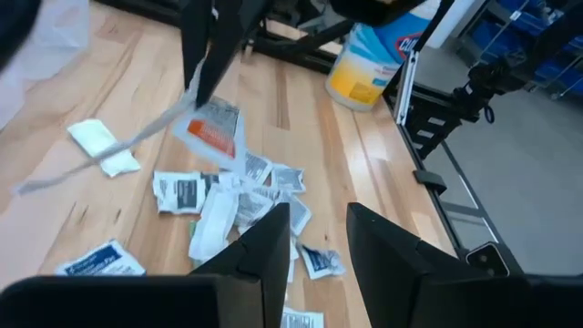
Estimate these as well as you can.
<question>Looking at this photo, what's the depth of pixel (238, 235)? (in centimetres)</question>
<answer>The camera is 29.6 cm from pixel (238, 235).</answer>
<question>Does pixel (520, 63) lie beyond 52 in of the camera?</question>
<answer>No</answer>
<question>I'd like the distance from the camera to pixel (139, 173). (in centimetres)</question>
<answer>It's roughly 31.0 cm from the lens.</answer>
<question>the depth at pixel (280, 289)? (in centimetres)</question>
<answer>About 8.2 cm from the camera.</answer>
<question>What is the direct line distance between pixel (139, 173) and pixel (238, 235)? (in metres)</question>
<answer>0.124 m or so.</answer>
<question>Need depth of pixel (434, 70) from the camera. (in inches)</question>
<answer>About 135.4 in.</answer>
